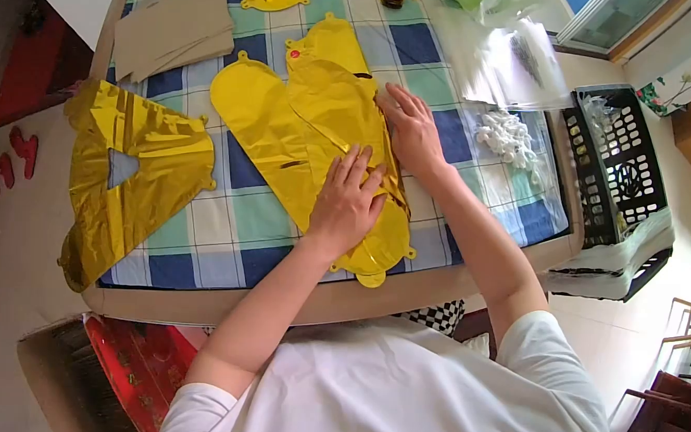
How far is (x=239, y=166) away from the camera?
17.24 inches

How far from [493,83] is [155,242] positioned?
620mm

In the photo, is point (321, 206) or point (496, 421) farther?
point (321, 206)

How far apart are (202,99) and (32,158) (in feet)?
5.40

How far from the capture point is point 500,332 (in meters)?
0.34

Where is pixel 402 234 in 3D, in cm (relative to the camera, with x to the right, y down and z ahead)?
(8.1, 2.7, 45.2)

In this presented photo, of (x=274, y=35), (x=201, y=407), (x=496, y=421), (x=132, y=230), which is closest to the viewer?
(x=496, y=421)

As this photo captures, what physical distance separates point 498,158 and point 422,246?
0.20 meters

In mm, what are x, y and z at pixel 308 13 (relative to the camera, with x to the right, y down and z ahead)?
(-57, -350, 475)

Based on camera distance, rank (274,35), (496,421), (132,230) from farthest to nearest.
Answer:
(274,35)
(132,230)
(496,421)

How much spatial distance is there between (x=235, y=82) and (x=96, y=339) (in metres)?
0.50

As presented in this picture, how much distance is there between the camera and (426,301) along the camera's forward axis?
0.46m

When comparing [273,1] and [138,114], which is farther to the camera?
[273,1]

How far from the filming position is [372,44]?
1.600ft

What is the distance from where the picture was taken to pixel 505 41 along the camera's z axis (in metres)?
0.52

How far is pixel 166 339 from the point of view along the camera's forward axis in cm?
63.3

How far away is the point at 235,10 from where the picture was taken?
1.528ft

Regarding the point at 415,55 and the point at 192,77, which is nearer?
the point at 192,77

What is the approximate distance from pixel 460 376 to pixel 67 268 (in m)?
0.60

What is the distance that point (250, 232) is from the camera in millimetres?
430

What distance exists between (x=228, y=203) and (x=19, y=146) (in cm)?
180.6

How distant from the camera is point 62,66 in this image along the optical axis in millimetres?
711

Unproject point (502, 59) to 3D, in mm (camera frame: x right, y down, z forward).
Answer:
(314, -287, 511)
